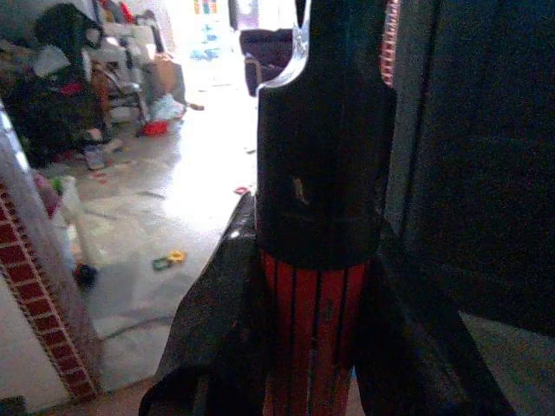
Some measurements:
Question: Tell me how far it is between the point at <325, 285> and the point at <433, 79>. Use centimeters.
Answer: roughly 98.8 centimeters

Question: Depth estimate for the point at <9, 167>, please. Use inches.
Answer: About 29.6 inches from the camera.

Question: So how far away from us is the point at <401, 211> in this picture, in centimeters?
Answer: It's 109.4 centimeters away.

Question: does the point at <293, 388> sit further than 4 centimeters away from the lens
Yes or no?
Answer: Yes.

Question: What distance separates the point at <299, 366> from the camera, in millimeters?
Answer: Roughly 73 millimeters.

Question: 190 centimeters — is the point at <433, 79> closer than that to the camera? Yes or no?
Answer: Yes.

